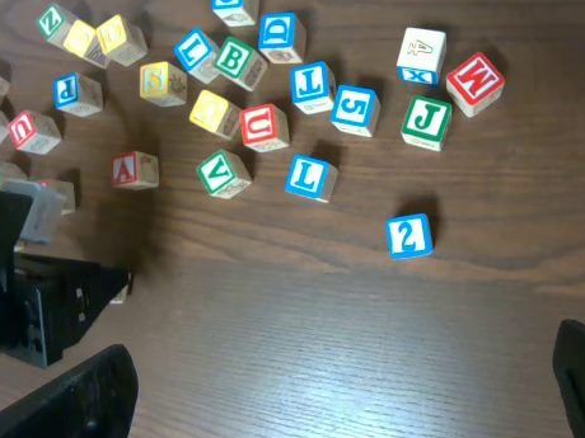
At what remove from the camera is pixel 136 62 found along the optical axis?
0.43 meters

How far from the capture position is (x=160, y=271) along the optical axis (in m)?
0.40

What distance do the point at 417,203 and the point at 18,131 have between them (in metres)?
0.40

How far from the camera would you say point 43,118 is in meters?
0.45

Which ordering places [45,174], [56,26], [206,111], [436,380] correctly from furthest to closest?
1. [45,174]
2. [56,26]
3. [206,111]
4. [436,380]

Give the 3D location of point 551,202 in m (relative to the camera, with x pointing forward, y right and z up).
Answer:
(0.285, 0.190, 0.012)

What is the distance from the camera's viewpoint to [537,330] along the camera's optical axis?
284 mm

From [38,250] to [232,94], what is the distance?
271 mm

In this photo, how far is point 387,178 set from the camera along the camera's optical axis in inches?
13.01

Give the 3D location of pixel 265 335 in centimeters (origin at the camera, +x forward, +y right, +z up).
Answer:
(36.2, -2.3, -10.1)

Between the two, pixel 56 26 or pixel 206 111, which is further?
pixel 56 26

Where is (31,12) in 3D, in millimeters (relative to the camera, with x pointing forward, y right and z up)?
(488, -293, 234)

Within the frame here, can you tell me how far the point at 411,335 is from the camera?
317 mm

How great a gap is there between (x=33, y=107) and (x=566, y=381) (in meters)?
0.55

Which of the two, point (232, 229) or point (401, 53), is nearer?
point (401, 53)

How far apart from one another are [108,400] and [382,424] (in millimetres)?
284

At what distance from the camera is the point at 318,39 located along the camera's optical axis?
360 millimetres

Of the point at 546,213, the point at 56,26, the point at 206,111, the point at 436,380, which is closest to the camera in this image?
the point at 546,213

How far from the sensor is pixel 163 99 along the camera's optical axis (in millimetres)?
392

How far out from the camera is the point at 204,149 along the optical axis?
0.40 metres

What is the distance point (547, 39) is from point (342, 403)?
32.6cm

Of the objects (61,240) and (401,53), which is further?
(61,240)

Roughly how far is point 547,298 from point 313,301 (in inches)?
7.06
